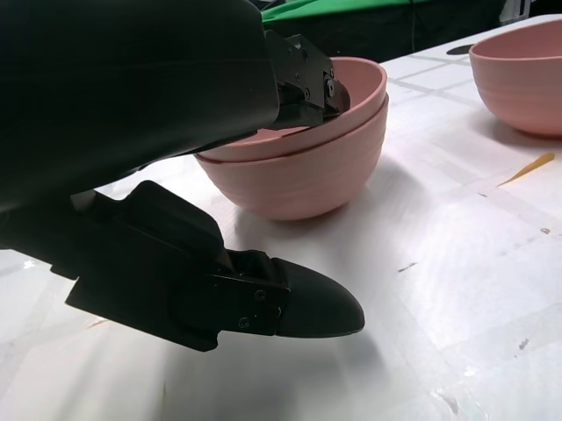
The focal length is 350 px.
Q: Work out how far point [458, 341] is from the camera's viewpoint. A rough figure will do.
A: 13 cm
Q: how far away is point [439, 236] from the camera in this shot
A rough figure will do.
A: 18 cm
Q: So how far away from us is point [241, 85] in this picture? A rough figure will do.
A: 7 cm
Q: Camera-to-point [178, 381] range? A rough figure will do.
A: 14 cm
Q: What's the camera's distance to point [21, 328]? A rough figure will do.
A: 19 cm
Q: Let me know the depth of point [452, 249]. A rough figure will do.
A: 17 cm
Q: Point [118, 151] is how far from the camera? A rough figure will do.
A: 6 cm
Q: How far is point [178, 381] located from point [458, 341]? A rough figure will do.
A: 11 cm
